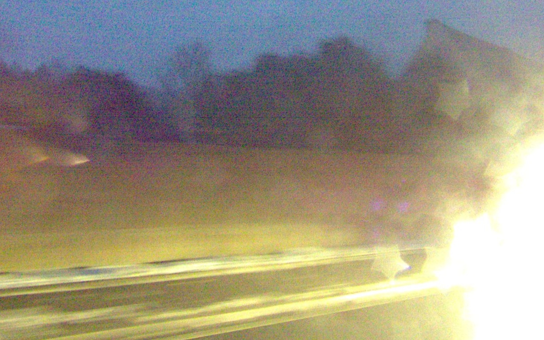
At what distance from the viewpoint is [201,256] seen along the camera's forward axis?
703 centimetres

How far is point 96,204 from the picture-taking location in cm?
628

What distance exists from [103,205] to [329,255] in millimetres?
3702

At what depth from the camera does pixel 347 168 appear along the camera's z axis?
8725 mm

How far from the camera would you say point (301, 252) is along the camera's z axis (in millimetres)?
7774

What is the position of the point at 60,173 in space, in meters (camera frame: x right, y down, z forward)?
(-2.81, 0.04, 6.04)

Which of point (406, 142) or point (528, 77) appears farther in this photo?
point (528, 77)

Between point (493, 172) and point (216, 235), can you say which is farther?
point (493, 172)

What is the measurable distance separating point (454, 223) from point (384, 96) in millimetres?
7685

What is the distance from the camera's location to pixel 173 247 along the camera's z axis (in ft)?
22.7

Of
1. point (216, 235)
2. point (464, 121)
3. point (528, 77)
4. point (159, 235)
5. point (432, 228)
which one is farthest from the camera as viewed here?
point (528, 77)

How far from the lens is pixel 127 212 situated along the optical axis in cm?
653

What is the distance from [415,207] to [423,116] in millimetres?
7621

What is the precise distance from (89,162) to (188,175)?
4.73 feet

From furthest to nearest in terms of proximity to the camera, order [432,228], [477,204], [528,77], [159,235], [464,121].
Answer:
[528,77] > [464,121] > [477,204] > [432,228] > [159,235]

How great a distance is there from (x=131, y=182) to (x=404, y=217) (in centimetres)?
580

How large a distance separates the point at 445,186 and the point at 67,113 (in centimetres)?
802

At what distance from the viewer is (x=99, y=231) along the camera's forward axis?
20.7ft

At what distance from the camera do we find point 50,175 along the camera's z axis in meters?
5.97

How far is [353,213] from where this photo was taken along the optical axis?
29.1 feet

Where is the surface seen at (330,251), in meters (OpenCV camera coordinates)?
(1.02, 1.36, 8.06)

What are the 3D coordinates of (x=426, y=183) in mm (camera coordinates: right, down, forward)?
(3363, 284, 10223)
